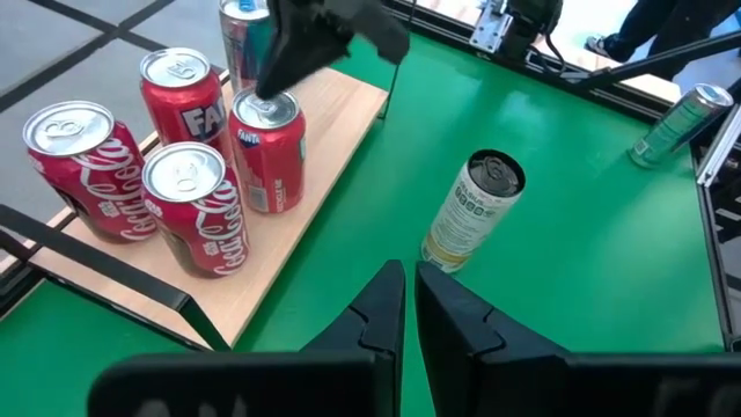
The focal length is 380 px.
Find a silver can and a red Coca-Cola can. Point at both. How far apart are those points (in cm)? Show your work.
Silver can: pixel (706, 99), depth ≈ 51.2 cm
Red Coca-Cola can: pixel (83, 150), depth ≈ 25.4 cm
Difference across the image ≈ 66.7 cm
Depth difference = 51.2 - 25.4 = 25.8 cm
Straight-line distance = √(difference across the image² + depth difference²) = √(66.7² + 25.8²) = 71.5 cm
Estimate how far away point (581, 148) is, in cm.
61.7
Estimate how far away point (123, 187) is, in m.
0.287
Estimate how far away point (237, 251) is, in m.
0.323
